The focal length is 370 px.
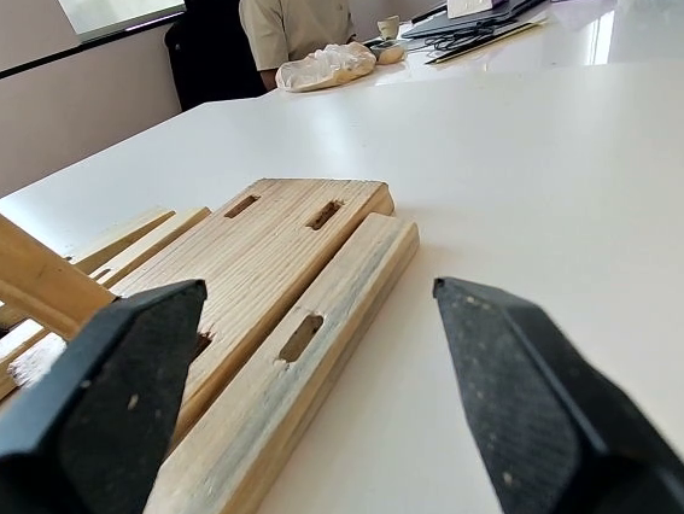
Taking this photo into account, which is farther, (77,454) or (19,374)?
(19,374)

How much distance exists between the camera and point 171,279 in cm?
22.8

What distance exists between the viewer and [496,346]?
7.2cm

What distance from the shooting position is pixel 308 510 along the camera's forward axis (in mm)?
126

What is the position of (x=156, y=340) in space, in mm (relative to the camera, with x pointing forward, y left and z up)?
(76, 39, -18)

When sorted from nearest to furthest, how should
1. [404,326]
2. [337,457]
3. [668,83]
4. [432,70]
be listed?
[337,457] → [404,326] → [668,83] → [432,70]

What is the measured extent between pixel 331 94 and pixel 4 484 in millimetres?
674

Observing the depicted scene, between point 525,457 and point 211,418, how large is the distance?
0.117m

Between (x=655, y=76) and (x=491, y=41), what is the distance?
1.158 ft

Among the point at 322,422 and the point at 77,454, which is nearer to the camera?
the point at 77,454

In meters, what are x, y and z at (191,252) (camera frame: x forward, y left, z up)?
(0.251, 0.105, 0.003)

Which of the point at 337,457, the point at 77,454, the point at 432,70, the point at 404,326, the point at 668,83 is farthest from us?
the point at 432,70

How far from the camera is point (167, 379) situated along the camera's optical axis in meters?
0.080

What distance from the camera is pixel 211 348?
0.167m

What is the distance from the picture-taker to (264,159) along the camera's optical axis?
0.446 meters

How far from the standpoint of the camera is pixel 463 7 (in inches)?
31.37

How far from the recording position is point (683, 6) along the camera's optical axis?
1.760ft

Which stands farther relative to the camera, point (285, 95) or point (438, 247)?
point (285, 95)

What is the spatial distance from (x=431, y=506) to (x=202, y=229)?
0.758ft

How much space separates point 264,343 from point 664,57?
49.3 centimetres

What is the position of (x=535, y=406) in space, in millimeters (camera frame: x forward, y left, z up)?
(61, -32, -24)

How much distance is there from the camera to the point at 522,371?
63mm

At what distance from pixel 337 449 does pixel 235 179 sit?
341 millimetres
